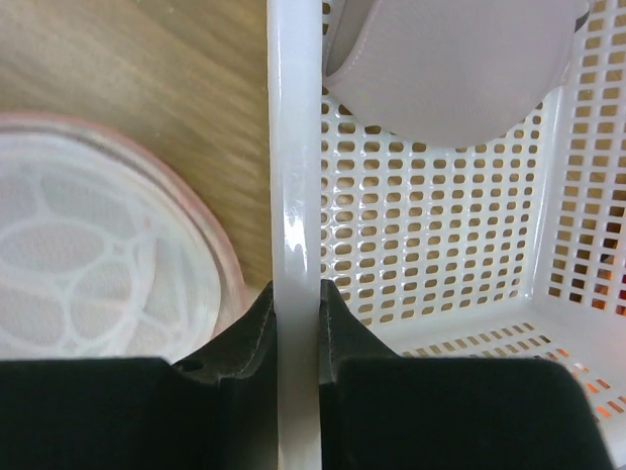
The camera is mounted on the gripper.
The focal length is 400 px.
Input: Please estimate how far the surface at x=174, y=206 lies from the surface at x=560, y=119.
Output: Looks like 10.4 inches.
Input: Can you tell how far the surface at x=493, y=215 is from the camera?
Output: I'd estimate 11.0 inches.
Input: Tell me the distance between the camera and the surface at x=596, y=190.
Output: The camera is 10.2 inches from the surface at x=596, y=190.
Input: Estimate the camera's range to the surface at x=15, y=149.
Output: Somewhere near 6.4 inches.
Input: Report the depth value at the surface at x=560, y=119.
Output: Depth: 10.8 inches.
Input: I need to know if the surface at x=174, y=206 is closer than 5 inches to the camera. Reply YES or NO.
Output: NO
